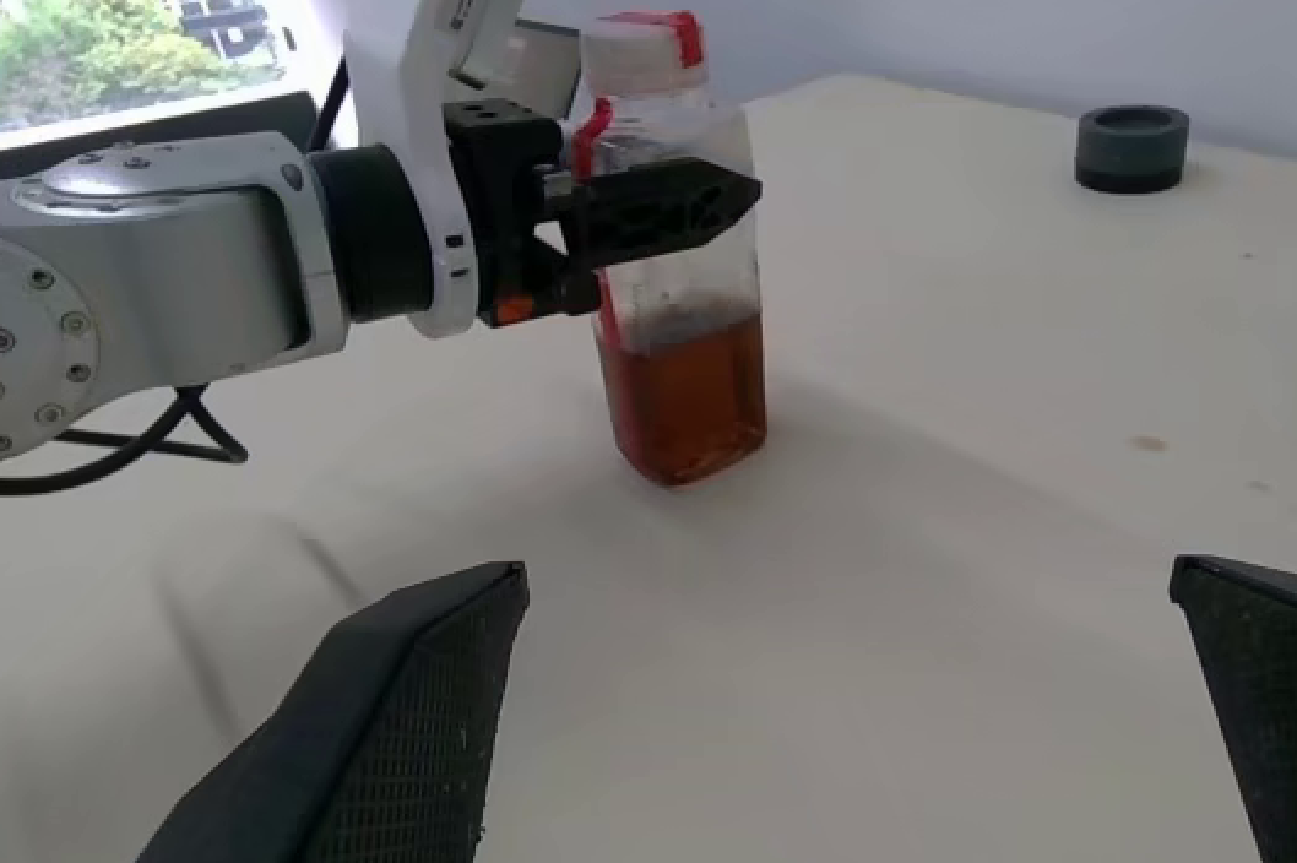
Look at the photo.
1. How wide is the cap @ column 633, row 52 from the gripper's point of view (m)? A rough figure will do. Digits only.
0.03
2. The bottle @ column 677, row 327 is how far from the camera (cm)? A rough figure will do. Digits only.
34
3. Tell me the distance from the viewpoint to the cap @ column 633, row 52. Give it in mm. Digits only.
300
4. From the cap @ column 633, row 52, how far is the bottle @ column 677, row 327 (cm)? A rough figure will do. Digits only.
9
